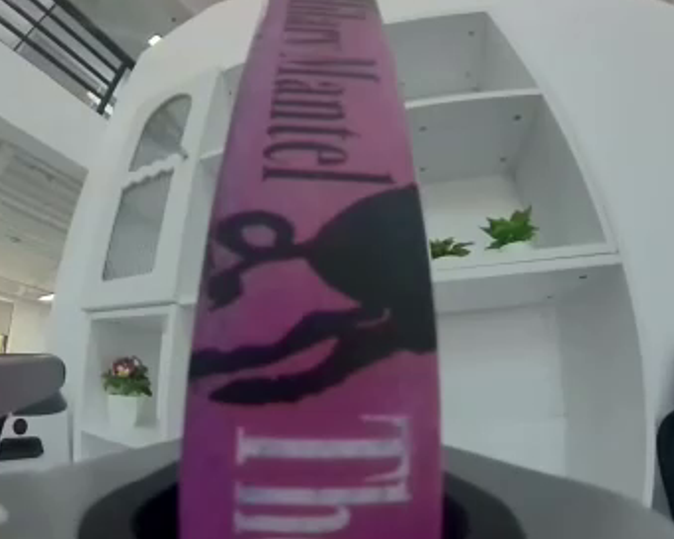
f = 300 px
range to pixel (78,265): 1.18 meters
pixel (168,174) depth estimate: 0.58 meters
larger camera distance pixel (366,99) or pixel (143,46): pixel (143,46)
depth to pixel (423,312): 0.06 meters
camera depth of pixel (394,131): 0.08 meters
